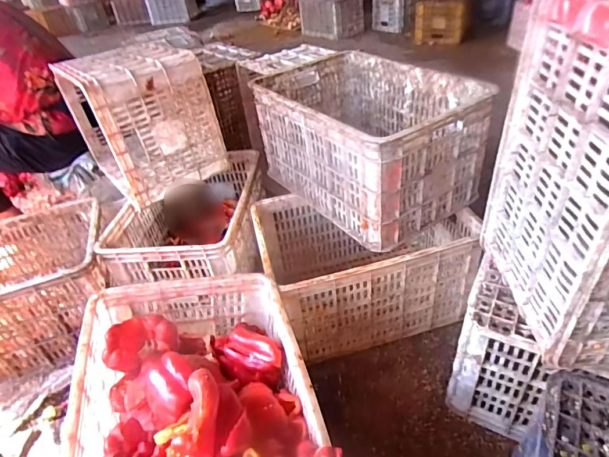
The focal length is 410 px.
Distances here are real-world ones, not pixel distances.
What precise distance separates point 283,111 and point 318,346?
1.928 ft

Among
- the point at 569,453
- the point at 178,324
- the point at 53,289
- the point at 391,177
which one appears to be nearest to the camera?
the point at 569,453

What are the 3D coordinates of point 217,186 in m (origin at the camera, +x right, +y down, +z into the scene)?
(-0.308, -0.150, 1.460)

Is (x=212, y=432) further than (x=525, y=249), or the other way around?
(x=525, y=249)

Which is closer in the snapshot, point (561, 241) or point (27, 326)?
point (561, 241)

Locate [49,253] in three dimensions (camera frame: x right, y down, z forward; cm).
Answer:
(-81.3, 8.1, 132.6)

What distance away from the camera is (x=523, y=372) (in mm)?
743

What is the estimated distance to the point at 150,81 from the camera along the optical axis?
1.008 metres

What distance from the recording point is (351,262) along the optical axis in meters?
1.331

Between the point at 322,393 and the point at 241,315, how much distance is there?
11.47 inches

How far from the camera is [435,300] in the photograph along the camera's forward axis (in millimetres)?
1031

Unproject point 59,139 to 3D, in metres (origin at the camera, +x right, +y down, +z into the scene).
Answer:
(-0.821, -0.298, 1.392)

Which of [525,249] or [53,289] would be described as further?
[53,289]

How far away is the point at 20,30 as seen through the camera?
4.301 feet

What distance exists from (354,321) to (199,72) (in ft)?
2.469

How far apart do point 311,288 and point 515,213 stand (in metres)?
0.419

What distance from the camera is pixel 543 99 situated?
586 millimetres

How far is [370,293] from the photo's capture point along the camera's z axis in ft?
3.090

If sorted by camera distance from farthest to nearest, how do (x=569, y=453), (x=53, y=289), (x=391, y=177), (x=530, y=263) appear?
1. (x=53, y=289)
2. (x=391, y=177)
3. (x=530, y=263)
4. (x=569, y=453)

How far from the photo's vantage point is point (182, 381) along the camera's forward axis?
67.0 cm

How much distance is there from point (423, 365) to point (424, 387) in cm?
5.9

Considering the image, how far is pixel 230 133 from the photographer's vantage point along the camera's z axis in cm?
160.3

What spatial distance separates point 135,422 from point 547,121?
796mm
